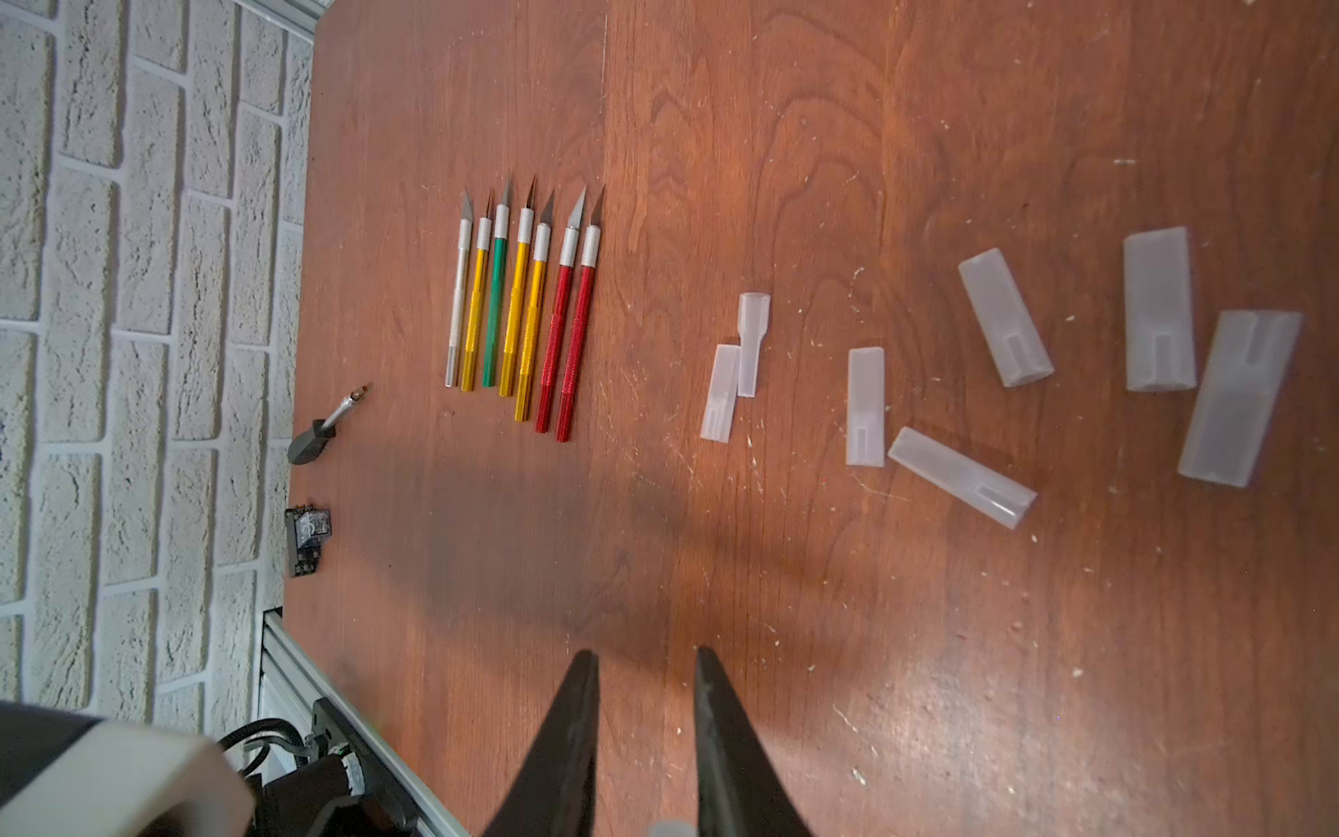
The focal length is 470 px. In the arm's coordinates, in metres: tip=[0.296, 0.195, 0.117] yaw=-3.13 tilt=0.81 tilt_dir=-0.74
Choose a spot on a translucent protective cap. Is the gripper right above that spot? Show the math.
Translucent protective cap: pixel (964, 478)
Where the gripper would land: (823, 564)
Error right in the picture ≈ 0.047 m
Error up in the picture ≈ 0.034 m
Picture right, in the arm's axes = (cos(yaw), sin(yaw)) = (cos(-3.13), sin(-3.13)) = (-1.000, -0.012)
Picture up, in the arm's axes = (-sin(yaw), cos(yaw)) = (0.012, -1.000)
Move = error right × picture right + error up × picture up = 0.047 × (-1.000, -0.012) + 0.034 × (0.012, -1.000) = (-0.047, -0.035) m
Target = tip + move = (0.296, 0.195) + (-0.047, -0.035) = (0.249, 0.160) m
Distance to move = √((-0.047)² + (-0.035)²) = 0.059 m
Lined up (within 0.02 m)? 0.059 ≥ 0.02, so no
